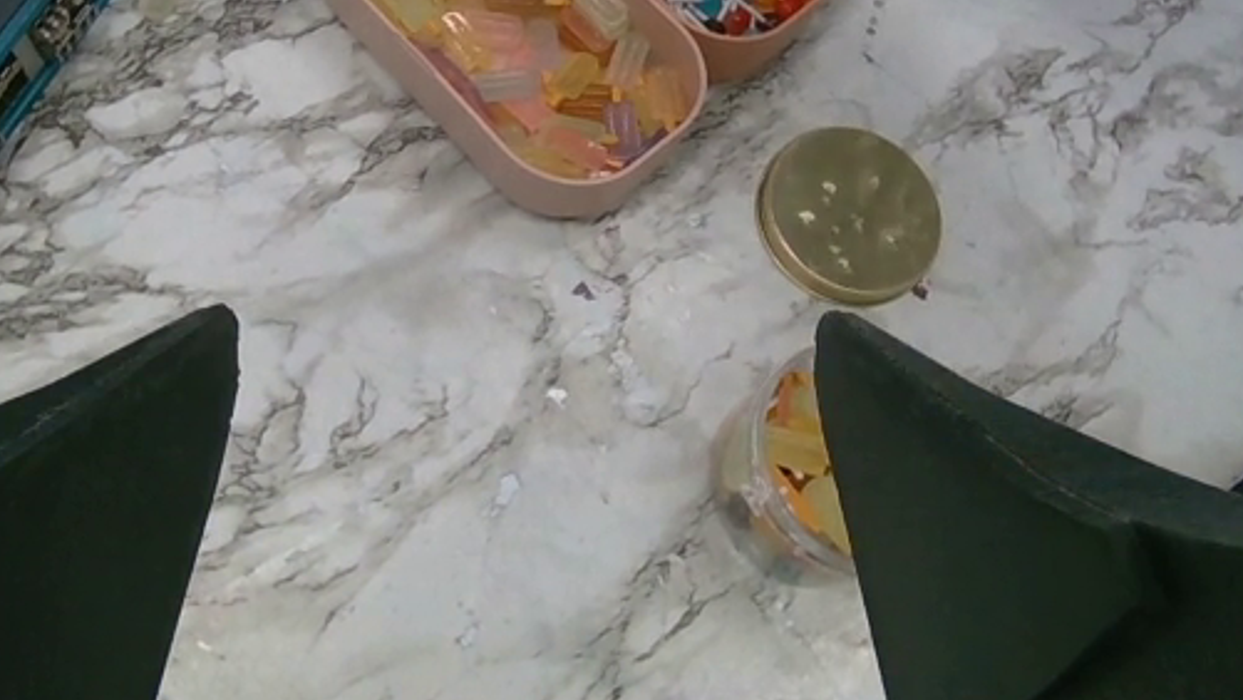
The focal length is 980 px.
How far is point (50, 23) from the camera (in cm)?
39.1
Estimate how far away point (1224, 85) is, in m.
0.513
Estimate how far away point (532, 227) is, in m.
0.420
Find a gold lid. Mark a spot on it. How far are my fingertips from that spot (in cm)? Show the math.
Where the fingertips would meet: at (524, 334), depth: about 14.9 cm
Gold lid: at (849, 212), depth: about 43.4 cm
Forward = object depth - fingertip depth = 43.4 - 14.9 = 28.5 cm
Right of the fingertips: about 13.2 cm
Down from the fingertips: about -1.8 cm
Distance = sqrt(forward^2 + right^2 + down^2) = sqrt(28.5^2 + 13.2^2 + (-1.8)^2) = 31.5 cm
